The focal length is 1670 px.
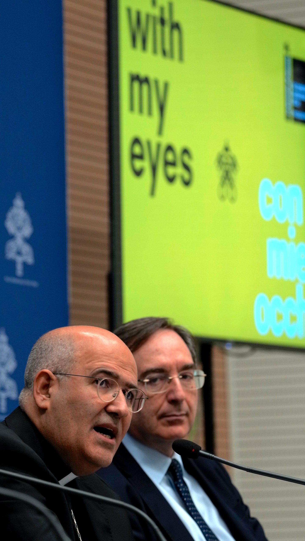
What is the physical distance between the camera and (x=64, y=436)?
384cm

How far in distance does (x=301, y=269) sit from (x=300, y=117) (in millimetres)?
976

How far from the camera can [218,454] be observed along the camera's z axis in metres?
12.2

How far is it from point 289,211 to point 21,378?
9.28 feet

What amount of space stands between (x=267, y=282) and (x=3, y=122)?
2326mm

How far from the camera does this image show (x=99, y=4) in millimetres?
11945

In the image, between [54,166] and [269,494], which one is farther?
[269,494]

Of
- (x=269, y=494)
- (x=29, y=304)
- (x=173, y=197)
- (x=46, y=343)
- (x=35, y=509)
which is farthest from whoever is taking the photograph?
(x=269, y=494)

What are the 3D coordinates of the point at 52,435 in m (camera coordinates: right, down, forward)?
(-0.23, 0.38, 3.86)

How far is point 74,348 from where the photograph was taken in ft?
13.0

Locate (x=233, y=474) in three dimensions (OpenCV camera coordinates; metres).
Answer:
(0.60, 1.52, 12.37)

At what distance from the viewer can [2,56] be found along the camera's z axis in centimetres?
654

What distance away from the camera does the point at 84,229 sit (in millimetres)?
11359

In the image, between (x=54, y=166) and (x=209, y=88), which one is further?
(x=209, y=88)

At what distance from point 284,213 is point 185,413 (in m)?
3.48

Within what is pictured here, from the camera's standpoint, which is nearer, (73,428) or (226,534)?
(73,428)

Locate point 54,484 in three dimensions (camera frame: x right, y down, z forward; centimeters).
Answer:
(-18, 39, 302)

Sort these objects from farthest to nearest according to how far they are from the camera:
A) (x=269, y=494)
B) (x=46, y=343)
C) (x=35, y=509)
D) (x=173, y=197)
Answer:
(x=269, y=494) > (x=173, y=197) > (x=46, y=343) > (x=35, y=509)

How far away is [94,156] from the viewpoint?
11578 mm

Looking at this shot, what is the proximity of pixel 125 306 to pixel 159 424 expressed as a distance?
175 centimetres

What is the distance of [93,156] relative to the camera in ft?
37.9

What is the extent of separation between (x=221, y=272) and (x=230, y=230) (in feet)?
0.97

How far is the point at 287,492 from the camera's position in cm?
1256
